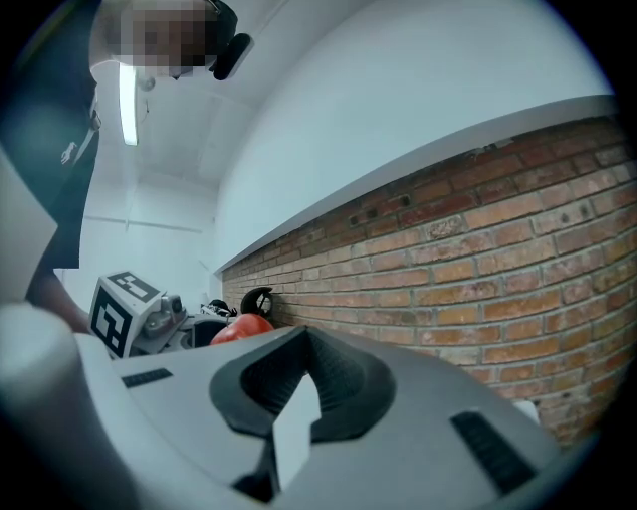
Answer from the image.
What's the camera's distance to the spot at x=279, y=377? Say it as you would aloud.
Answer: Seven centimetres
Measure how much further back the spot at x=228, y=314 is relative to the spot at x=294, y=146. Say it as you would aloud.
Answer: Forty-four centimetres
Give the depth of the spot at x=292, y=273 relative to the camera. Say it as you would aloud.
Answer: Seventy-eight centimetres
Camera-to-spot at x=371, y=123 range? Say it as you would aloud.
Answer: Thirty-five centimetres
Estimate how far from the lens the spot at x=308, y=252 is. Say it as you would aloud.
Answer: Seventy-one centimetres
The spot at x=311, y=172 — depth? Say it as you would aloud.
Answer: Fifty-two centimetres
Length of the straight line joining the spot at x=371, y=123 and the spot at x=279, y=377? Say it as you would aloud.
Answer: Fifty-six centimetres
